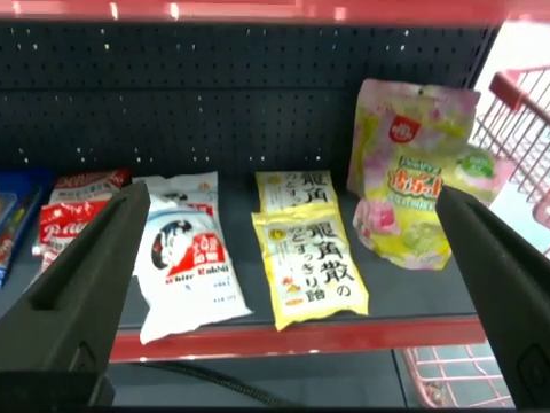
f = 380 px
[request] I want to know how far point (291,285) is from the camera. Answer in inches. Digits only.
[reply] 18.2
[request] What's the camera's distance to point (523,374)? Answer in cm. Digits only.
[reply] 8.7
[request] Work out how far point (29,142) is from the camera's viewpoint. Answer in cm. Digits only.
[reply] 55.8
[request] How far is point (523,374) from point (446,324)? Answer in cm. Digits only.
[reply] 42.4
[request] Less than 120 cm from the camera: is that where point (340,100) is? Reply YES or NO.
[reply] YES
